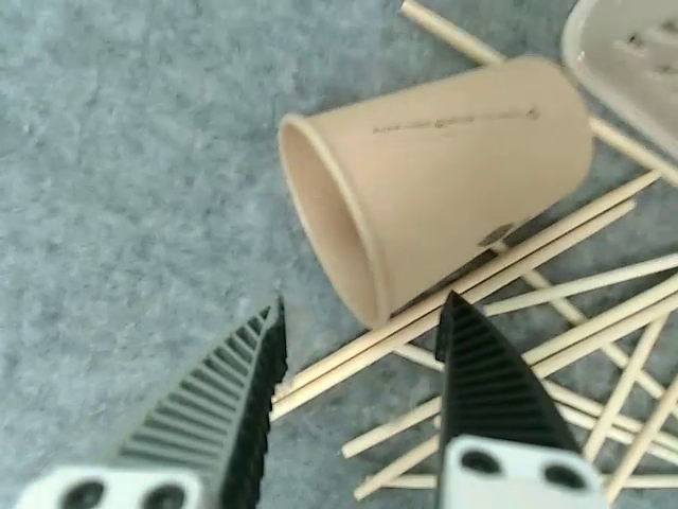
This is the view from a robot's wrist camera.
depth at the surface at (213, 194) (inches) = 7.3
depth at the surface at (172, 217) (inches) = 7.3
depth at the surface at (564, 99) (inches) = 6.1
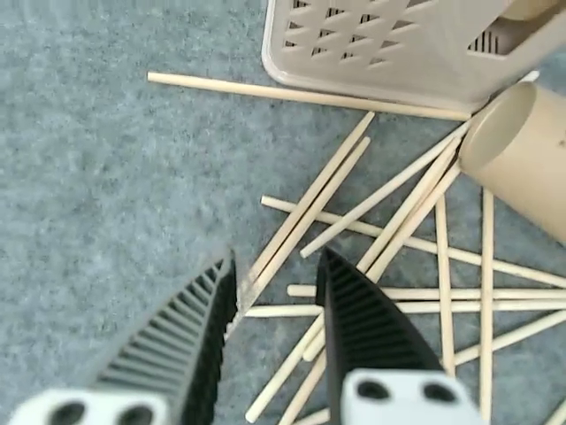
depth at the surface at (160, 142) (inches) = 8.6
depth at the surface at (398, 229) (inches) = 8.8
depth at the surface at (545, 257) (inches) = 9.0
